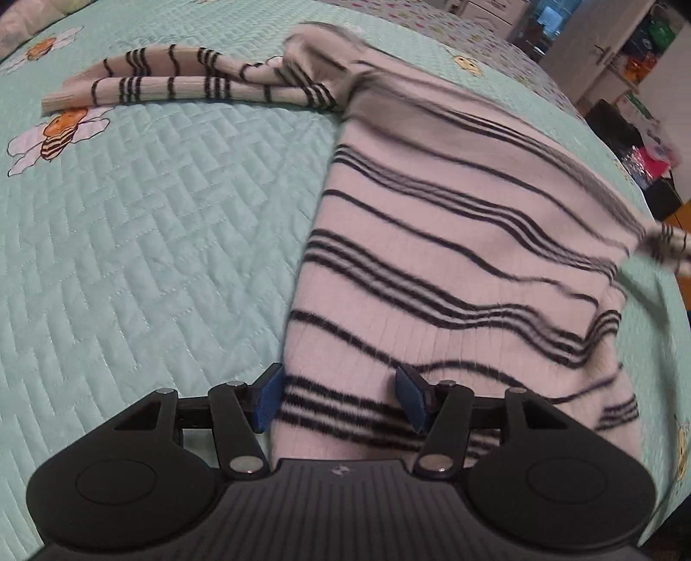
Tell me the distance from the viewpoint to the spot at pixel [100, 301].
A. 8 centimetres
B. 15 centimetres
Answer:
B
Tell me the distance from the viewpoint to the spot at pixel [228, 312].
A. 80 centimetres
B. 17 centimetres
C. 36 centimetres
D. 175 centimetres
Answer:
B
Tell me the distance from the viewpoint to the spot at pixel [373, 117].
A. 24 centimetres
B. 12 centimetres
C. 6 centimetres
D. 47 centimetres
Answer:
A
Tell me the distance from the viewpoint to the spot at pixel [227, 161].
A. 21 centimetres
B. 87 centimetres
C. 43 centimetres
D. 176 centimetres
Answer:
A
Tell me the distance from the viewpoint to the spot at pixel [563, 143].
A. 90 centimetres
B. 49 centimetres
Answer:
B
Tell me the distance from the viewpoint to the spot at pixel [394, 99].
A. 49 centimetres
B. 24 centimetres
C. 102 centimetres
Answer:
B
